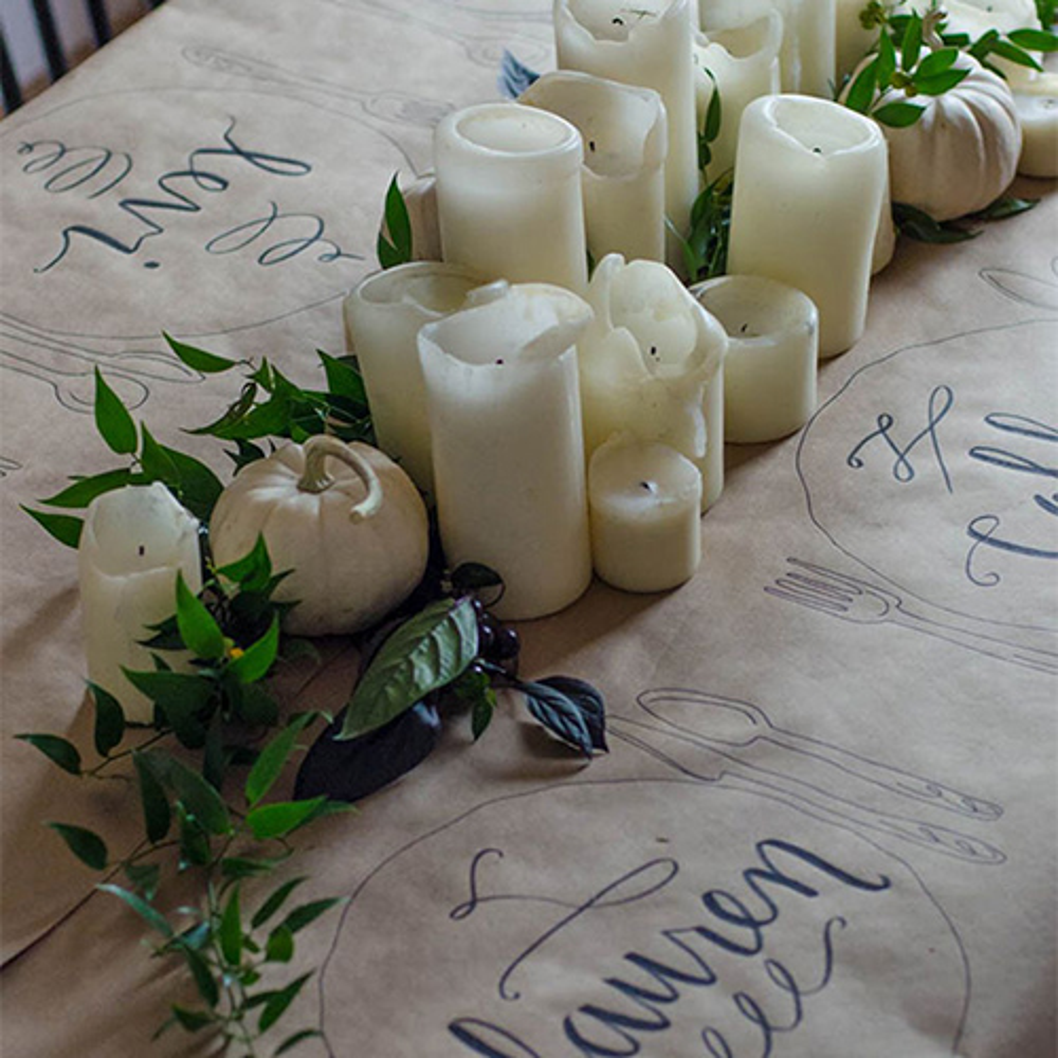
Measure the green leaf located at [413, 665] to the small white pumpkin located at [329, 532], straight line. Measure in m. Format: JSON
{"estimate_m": 0.08}
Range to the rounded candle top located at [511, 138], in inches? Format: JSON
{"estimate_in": 44}
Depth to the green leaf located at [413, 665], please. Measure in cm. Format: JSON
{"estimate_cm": 102}
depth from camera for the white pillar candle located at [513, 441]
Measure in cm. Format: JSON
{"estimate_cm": 105}
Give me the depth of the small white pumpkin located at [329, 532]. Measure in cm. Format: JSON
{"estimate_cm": 105}
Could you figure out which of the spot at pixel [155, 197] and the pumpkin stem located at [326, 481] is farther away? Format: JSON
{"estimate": "spot at pixel [155, 197]"}
